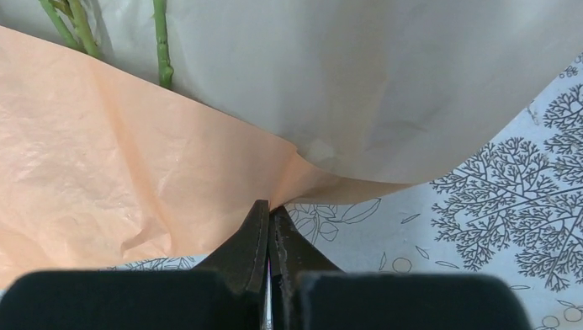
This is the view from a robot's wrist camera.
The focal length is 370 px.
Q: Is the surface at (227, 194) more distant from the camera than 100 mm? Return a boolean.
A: True
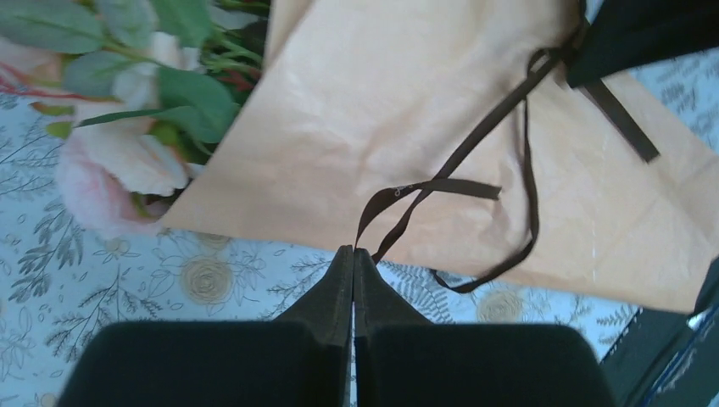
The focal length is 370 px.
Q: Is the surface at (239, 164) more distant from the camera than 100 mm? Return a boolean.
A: True
